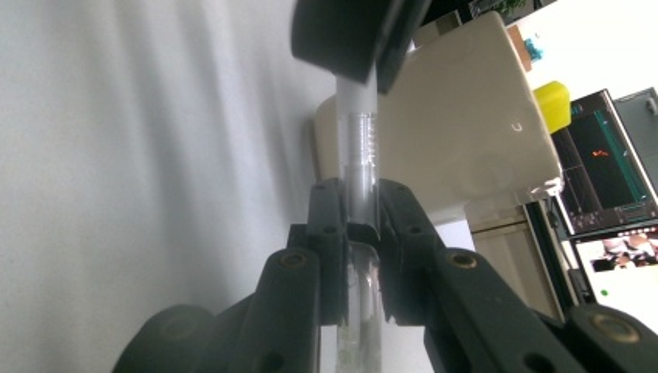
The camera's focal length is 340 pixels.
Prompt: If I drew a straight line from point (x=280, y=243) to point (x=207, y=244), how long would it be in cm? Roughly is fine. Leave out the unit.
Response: 4

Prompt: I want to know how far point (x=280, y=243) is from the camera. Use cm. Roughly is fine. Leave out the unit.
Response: 15

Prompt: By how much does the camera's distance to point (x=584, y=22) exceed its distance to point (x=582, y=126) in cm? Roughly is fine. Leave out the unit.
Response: 162

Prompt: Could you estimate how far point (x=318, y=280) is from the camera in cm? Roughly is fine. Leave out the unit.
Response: 6

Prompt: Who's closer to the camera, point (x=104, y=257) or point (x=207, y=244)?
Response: point (x=104, y=257)

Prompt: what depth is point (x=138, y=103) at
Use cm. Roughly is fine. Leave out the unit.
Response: 12

